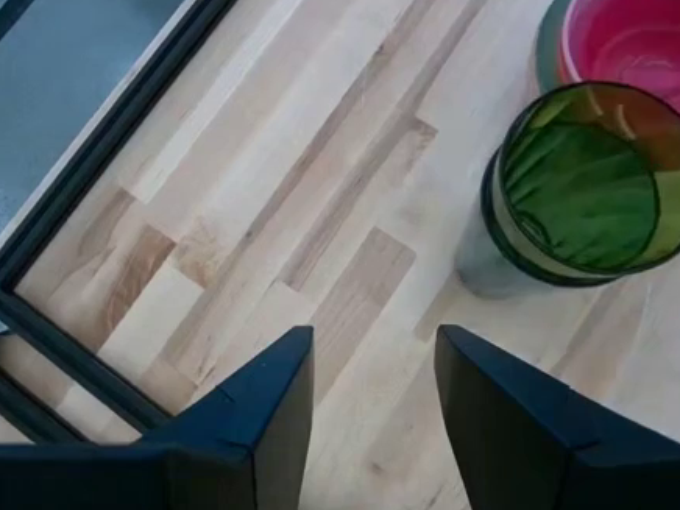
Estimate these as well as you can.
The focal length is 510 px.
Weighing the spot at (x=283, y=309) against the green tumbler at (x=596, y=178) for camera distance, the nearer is the green tumbler at (x=596, y=178).
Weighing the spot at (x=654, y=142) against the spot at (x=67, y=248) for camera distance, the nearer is the spot at (x=654, y=142).
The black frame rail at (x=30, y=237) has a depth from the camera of 424 mm.
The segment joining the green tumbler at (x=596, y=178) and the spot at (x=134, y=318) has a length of 353 mm.
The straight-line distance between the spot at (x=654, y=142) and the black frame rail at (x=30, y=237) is 456 mm.
